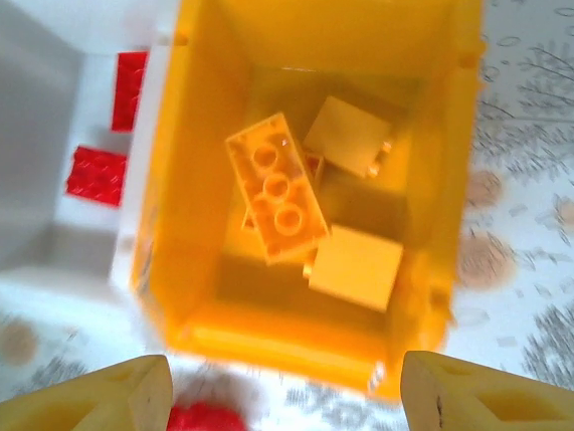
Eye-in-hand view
**Question:** Give me the depth of the orange-yellow bin at pixel (x=183, y=182). Roughly is fine.
**Answer:** Roughly 7 inches.

**Question:** 23 inches: is the spot at (x=62, y=371) farther than that from the camera? Reply YES or NO.
**Answer:** NO

**Question:** Report the depth value at the white bin at pixel (x=17, y=132). Roughly is fine.
**Answer:** Around 9 inches.

**Question:** From the camera's point of view, which is nearer: the spot at (x=200, y=213) or the spot at (x=32, y=140)?
**Answer:** I'd say the spot at (x=200, y=213).

**Question:** For the spot at (x=105, y=317) and the spot at (x=47, y=49), whose distance to the camera is larger?
**Answer:** That's the spot at (x=47, y=49).

**Question:** How far is the spot at (x=488, y=181) from where the picture was taken? Roughly is fine.
**Answer:** 8 inches from the camera.

